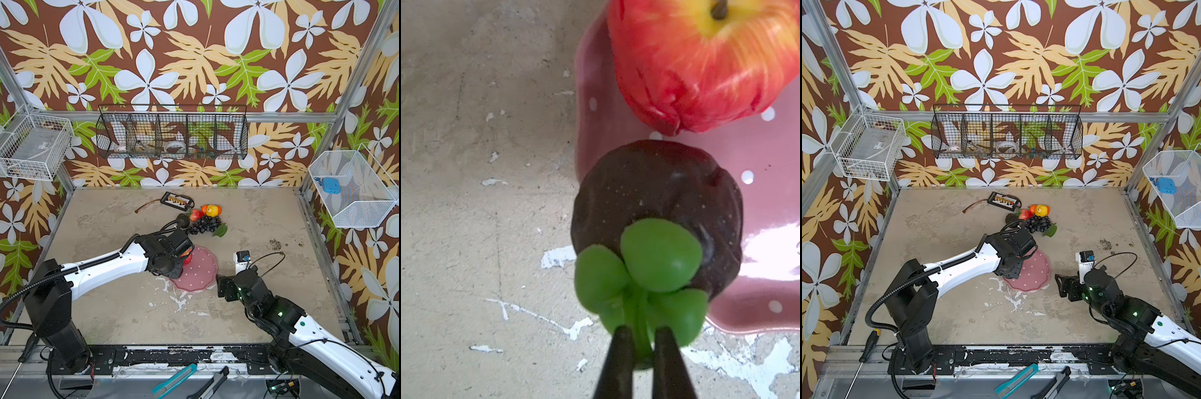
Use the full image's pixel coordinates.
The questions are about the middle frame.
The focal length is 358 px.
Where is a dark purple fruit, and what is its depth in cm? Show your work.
Pixel: (659, 197)
Endpoints: (581, 183), (742, 236)
Size in the image = √((742 − 581)² + (236 − 183)²) = 169 px
True size ≈ 5.5 cm
Distance from the camera = focal length × true size / size in the image = 358 × 5.5 / 169 = 11.7 cm
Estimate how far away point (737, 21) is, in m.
0.11
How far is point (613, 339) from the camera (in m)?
0.09
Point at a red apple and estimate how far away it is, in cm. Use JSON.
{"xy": [705, 31], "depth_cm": 10.7}
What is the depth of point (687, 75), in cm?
10.8
